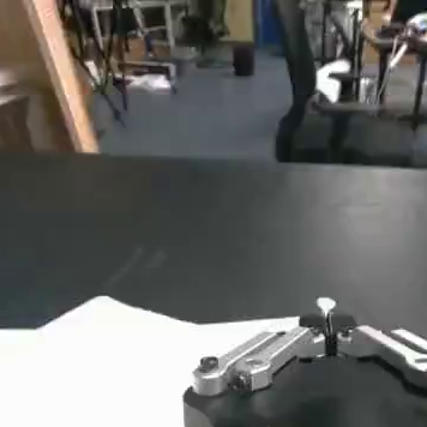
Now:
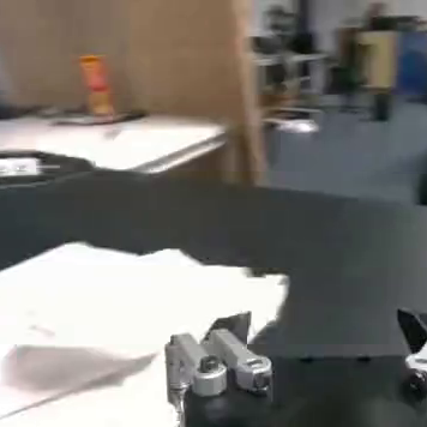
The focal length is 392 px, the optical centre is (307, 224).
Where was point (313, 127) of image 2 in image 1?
[169, 83]
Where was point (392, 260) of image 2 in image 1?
[201, 240]
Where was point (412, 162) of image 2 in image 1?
[277, 118]
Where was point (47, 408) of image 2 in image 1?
out of view
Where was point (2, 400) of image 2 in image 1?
out of view
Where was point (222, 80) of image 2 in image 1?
[14, 15]
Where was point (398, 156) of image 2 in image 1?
[263, 113]
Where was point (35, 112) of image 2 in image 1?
out of view
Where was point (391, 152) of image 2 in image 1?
[256, 109]
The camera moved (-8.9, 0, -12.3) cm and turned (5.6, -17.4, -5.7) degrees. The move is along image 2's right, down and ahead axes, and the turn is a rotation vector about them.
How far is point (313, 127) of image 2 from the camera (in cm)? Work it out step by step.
Same point in image 1: (169, 83)
Lens distortion: small
Without the rotation = (169, 83) rotated by (-5.6, 17.4, 5.7) degrees = (307, 125)
Parallax in x = 307 − 313 = -6 px, too small to triangulate
Depth by eye ≈ 494.9 cm
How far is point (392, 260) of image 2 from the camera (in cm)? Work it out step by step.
Same point in image 1: (201, 240)
Lens distortion: small
Without the rotation = (201, 240) rotated by (-5.6, 17.4, 5.7) degrees = (319, 273)
Parallax in x = 319 − 392 = -73 px
Pixels from centre = 319 − 307 = 12 px
Depth = (focal length × move right − pixels from centre × move ahead) ÷ parallax = (392 × (-8.9) − 12 × (-12.3)) ÷ (-73) = (-3488.8 − (-147.6)) ÷ (-73) = -3341.2 ÷ (-73) = 45.8 cm
